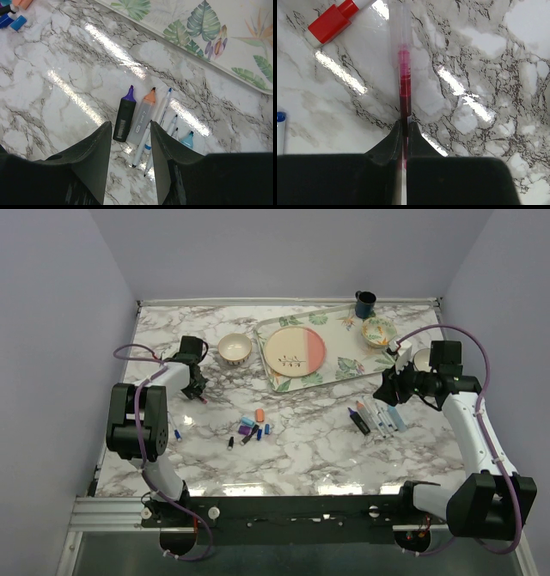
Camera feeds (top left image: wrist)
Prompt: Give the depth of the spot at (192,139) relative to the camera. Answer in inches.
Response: Somewhere near 11.3 inches.

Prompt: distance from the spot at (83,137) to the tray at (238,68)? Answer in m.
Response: It's about 0.297 meters.

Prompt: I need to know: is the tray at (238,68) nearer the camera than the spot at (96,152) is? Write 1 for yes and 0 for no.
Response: 0

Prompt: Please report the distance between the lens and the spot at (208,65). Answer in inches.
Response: I'd say 11.3 inches.

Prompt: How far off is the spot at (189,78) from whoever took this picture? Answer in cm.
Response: Roughly 29.1 centimeters from the viewpoint.

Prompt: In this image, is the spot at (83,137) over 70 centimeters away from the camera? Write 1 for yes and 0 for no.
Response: 0

